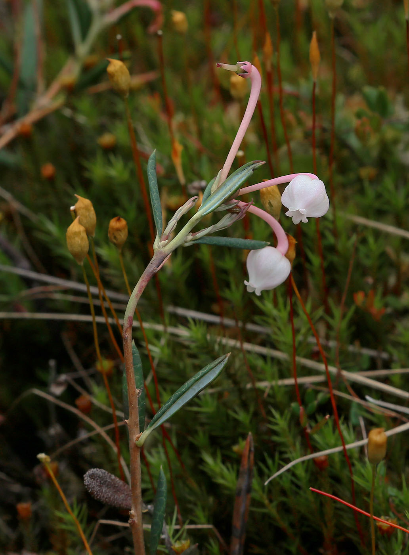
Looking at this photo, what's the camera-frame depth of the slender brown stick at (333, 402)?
approximately 0.108 m
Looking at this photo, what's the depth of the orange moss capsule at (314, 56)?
approximately 0.117 m
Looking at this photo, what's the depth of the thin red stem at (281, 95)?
approximately 0.129 m
